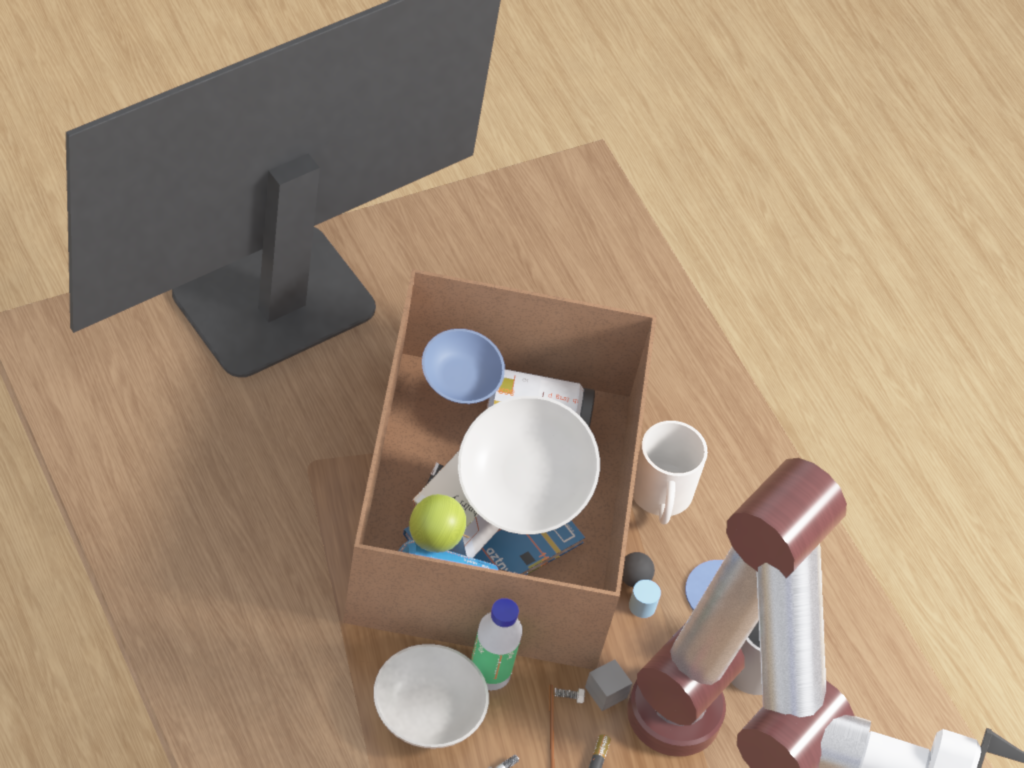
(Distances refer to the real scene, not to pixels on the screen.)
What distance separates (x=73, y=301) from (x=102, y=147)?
25.5cm

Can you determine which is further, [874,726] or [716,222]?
[716,222]

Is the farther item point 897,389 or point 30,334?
point 897,389

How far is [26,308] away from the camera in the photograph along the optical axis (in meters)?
3.123

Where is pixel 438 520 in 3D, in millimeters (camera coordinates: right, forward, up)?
(-83, 2833, -154)

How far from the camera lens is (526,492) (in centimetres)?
291.0

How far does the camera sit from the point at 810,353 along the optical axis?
14.397ft

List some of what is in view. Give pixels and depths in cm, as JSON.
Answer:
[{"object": "bottle", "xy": [498, 643], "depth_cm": 281.3}, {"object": "block", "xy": [608, 685], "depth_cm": 287.9}]

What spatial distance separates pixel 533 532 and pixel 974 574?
1508mm

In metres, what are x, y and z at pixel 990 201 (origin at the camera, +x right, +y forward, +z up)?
(0.886, 4.648, 0.338)

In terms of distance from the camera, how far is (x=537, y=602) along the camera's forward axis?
2827 millimetres

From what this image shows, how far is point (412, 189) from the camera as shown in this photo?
448.7cm

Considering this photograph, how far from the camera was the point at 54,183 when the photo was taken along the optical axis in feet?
14.405

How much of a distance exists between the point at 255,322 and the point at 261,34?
1622 millimetres

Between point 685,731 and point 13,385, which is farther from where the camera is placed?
point 13,385

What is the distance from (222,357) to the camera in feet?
10.192

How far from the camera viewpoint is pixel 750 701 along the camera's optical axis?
2933 millimetres

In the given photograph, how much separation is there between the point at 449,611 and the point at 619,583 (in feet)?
0.676
